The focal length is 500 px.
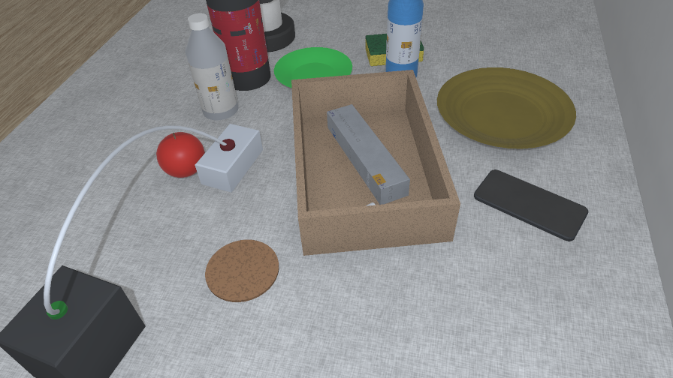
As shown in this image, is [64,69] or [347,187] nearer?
[347,187]

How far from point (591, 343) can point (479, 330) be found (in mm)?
123

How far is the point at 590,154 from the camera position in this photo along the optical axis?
775mm

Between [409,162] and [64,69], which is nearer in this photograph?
[409,162]

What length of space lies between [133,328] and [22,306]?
16.7cm

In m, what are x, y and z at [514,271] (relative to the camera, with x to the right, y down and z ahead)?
(0.225, 0.105, 0.632)

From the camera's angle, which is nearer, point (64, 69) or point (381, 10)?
point (381, 10)

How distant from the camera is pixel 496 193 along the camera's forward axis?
0.71 meters

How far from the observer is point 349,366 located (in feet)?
1.82

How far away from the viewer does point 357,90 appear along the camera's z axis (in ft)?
2.72

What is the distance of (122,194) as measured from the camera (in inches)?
29.68

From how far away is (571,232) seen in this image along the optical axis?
0.66 meters

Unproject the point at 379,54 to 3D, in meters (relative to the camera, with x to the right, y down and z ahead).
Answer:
(0.082, -0.256, 0.951)

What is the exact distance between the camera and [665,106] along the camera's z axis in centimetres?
77.0

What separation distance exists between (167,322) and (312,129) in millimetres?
388

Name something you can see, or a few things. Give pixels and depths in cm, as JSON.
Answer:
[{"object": "plate", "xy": [312, 64], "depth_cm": 97.5}, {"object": "coaster", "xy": [242, 271], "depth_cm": 64.4}, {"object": "box", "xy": [368, 154], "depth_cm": 73.8}, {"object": "phone", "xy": [532, 205], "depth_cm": 69.7}]

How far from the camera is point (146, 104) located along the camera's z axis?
2.991 ft

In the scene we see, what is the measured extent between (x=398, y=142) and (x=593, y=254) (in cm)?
32.4
